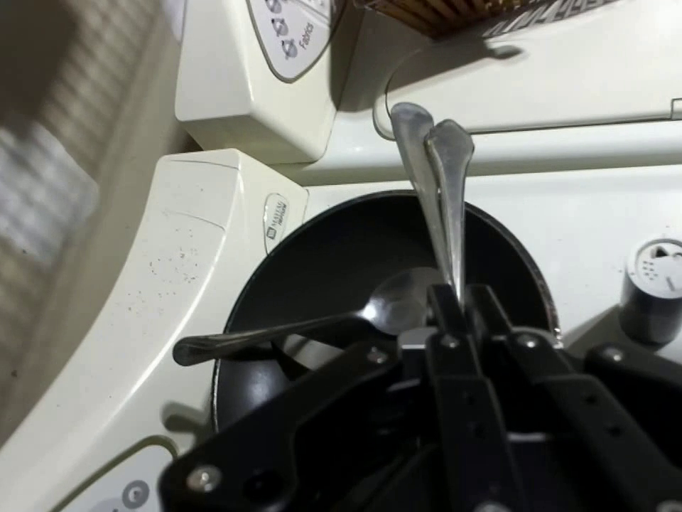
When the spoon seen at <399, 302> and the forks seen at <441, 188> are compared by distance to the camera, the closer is the forks.
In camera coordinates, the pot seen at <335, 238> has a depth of 13 inches.
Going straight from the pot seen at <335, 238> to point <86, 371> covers 9 inches.
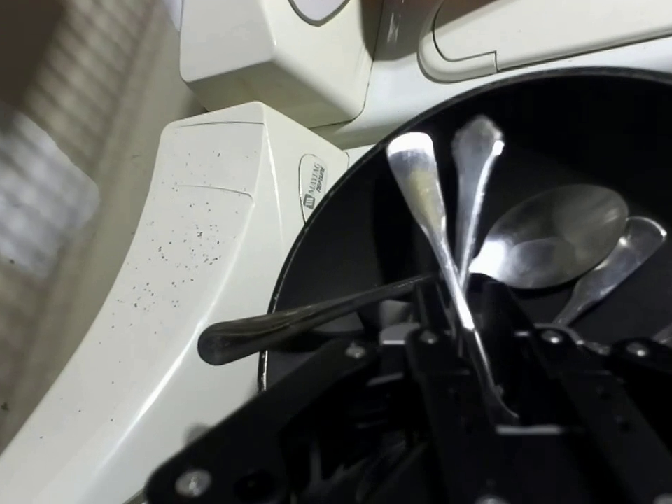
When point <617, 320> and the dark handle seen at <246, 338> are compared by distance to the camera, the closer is point <617, 320>.
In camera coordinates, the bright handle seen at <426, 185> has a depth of 7 inches.
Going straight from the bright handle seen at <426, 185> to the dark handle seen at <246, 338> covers 4 inches.
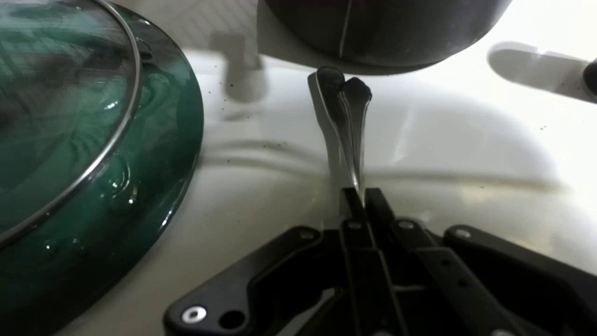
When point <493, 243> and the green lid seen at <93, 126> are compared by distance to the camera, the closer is point <493, 243>.
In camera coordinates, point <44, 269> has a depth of 6 inches.
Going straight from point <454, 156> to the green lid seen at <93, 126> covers 8 inches.
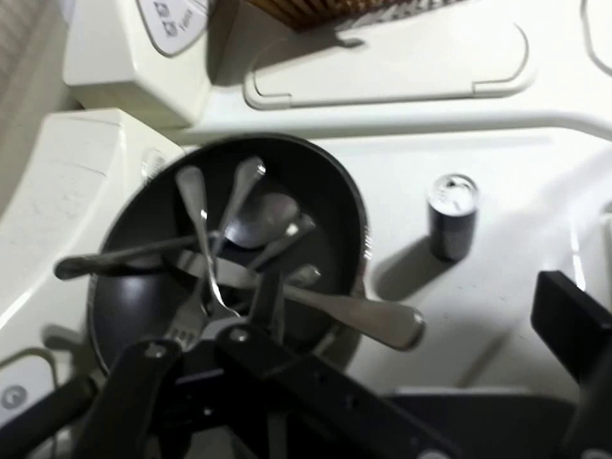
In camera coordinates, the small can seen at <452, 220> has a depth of 14 inches.
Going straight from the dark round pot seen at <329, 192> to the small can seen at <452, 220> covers 4 inches.
